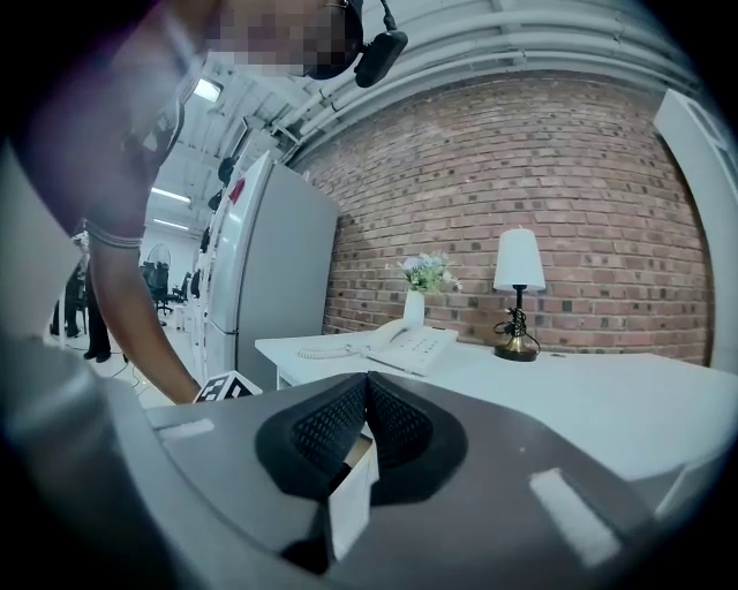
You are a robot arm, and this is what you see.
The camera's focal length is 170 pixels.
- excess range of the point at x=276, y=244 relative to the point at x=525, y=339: 0.24 m
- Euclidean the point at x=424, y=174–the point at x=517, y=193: 0.48 m
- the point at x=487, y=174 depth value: 0.64 m
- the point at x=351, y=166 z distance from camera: 1.18 m
